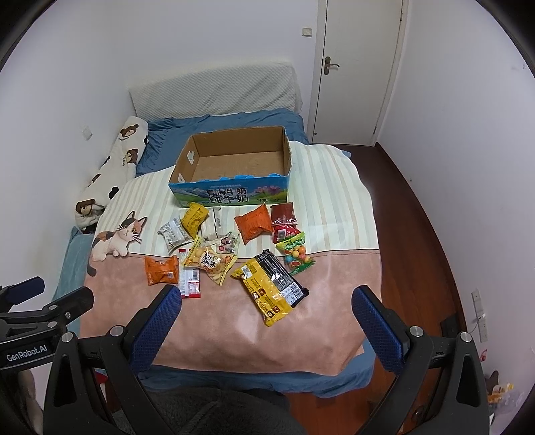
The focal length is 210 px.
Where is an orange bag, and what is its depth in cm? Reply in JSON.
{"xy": [253, 222], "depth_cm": 47.5}
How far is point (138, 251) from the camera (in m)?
0.445
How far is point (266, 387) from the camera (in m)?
0.474
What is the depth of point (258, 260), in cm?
43.4
